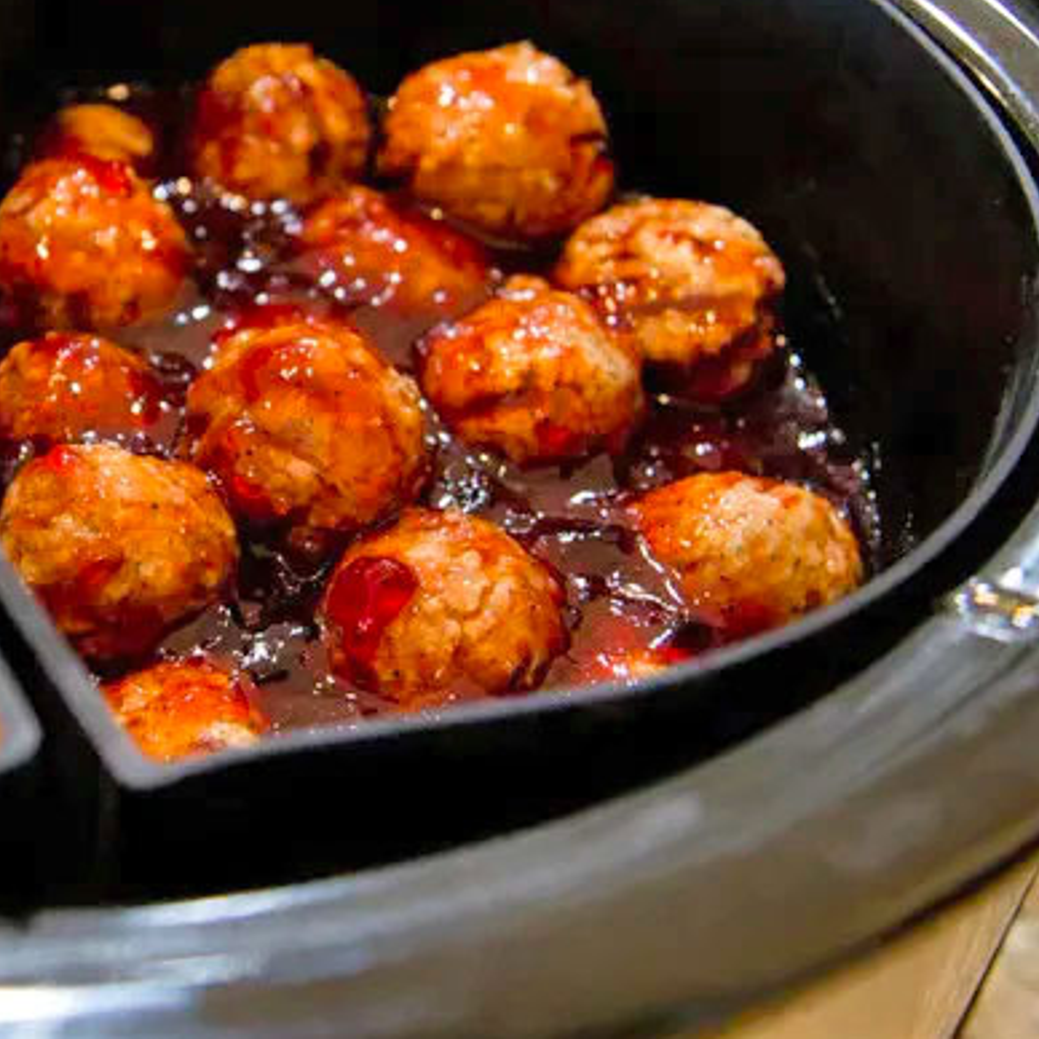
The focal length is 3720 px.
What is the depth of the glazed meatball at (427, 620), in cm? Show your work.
Endpoints: (317, 609), (565, 607)
Actual size ≈ 3.0 cm
Size in the image = √((565 - 317)² + (609 - 607)²) = 248 px
Depth = focal length · actual size / size in the image = 3720 · 3.0 / 248 = 45.0 cm
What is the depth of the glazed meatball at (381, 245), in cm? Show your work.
Endpoints: (304, 211), (481, 302)
Actual size ≈ 2.7 cm
Size in the image = √((481 - 304)² + (302 - 211)²) = 199 px
Depth = focal length · actual size / size in the image = 3720 · 2.7 / 199 = 50.5 cm
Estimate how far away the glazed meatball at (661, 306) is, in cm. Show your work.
Endpoints: (603, 211), (768, 363)
Actual size ≈ 3.0 cm
Size in the image = √((768 - 603)² + (363 - 211)²) = 224 px
Depth = focal length · actual size / size in the image = 3720 · 3.0 / 224 = 49.8 cm
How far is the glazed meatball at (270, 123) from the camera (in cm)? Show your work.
Endpoints: (190, 123), (373, 123)
Actual size ≈ 2.5 cm
Size in the image = 373 - 190 = 183 px
Depth = focal length · actual size / size in the image = 3720 · 2.5 / 183 = 50.8 cm
